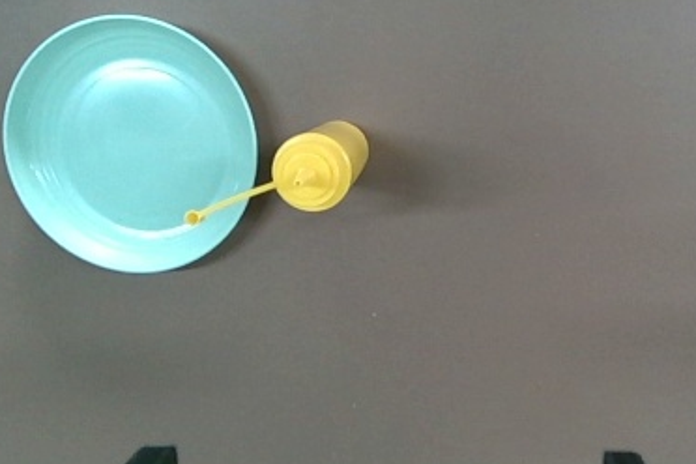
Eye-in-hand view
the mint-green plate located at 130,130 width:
19.6 centimeters
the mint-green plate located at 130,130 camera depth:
57.1 centimeters
